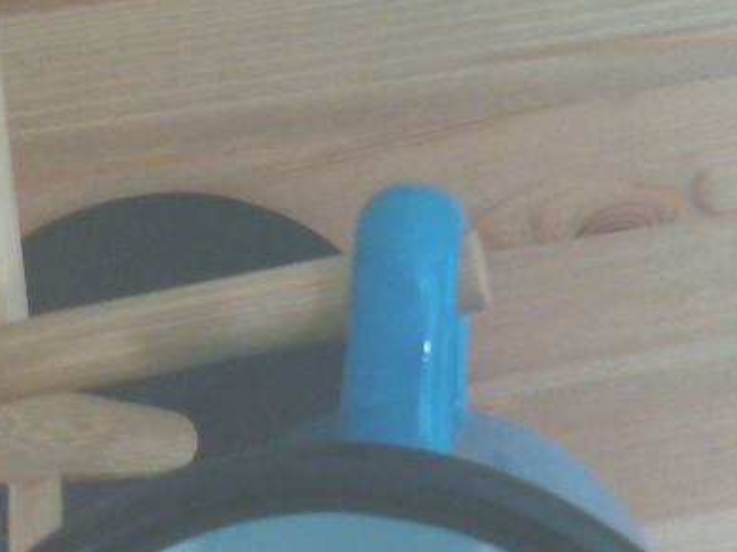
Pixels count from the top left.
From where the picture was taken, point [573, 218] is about 36.9 cm away.
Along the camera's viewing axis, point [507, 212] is 37.0 cm out.
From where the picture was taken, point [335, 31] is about 38.1 cm away.
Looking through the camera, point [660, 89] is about 37.4 cm away.
